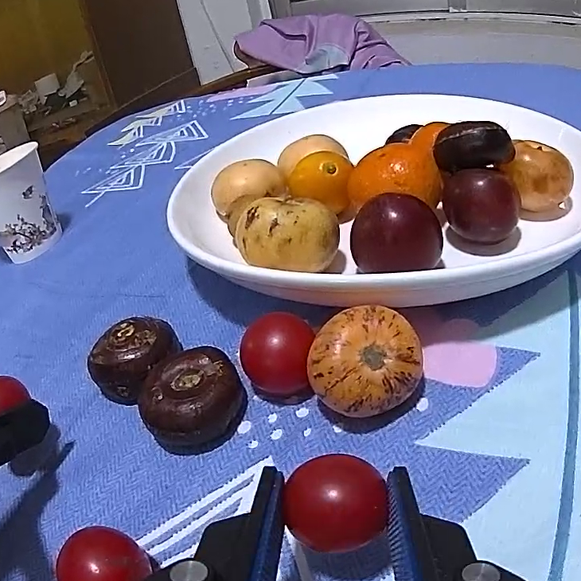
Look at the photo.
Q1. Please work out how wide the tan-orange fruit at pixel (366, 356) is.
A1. Roughly 3.9 cm.

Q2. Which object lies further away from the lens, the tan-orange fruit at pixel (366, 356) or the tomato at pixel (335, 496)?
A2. The tan-orange fruit.

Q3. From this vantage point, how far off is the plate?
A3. Roughly 16.8 cm.

